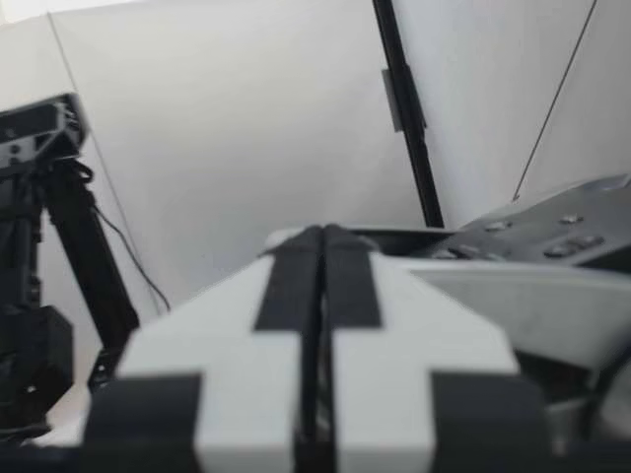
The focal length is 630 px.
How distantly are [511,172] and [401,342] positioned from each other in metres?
0.626

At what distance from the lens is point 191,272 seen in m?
0.941

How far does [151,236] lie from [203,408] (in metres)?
0.901

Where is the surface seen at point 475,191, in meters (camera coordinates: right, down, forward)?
(0.191, -0.063, 0.736)

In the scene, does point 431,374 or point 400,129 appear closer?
point 431,374

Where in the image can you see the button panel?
(552, 232)

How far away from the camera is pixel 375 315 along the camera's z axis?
0.077m

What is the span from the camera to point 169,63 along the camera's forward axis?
0.862 metres

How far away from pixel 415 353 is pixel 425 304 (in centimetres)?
1.2

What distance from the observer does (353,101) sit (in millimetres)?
846

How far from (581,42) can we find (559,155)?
10.3cm

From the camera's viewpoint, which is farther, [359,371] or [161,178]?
[161,178]

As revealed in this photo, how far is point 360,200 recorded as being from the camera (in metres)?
0.885

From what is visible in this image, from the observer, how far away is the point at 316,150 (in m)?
0.871

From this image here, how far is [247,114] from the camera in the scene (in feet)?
2.848

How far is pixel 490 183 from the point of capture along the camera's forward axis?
0.701 meters

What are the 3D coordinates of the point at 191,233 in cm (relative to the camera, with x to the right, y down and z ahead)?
(-17.7, -1.8, 92.3)
